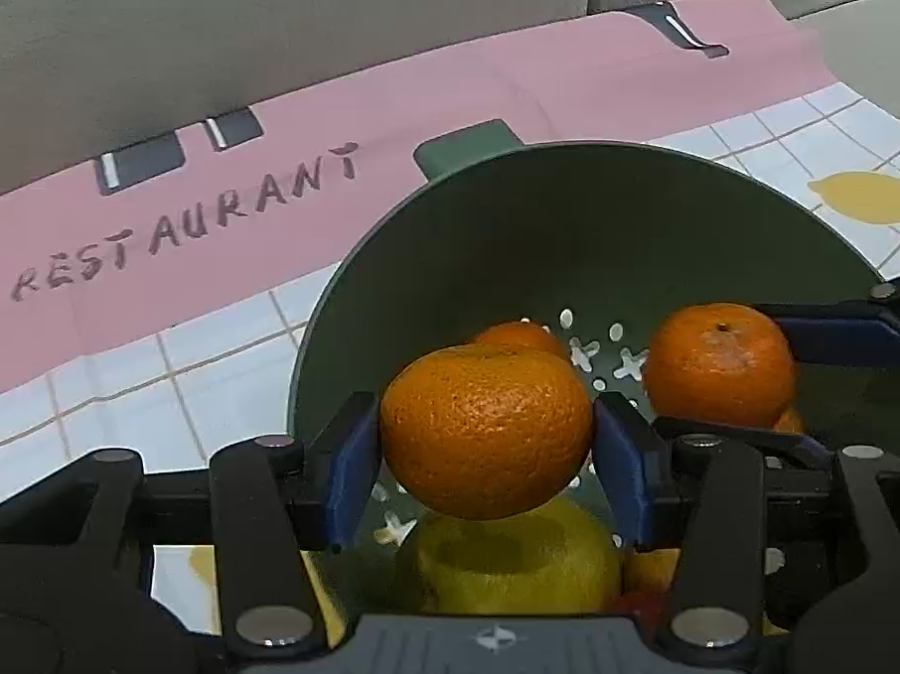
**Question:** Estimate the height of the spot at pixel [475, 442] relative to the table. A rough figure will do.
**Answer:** About 12 centimeters

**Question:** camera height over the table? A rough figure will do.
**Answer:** About 24 centimeters

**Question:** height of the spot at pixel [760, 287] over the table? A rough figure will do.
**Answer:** About 4 centimeters

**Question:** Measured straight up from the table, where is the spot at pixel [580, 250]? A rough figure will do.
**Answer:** About 4 centimeters

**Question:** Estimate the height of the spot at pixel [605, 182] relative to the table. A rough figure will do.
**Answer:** About 7 centimeters

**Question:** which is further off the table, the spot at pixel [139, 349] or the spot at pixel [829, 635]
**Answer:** The spot at pixel [829, 635]

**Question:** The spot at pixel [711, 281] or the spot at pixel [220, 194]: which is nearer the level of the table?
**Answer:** The spot at pixel [220, 194]

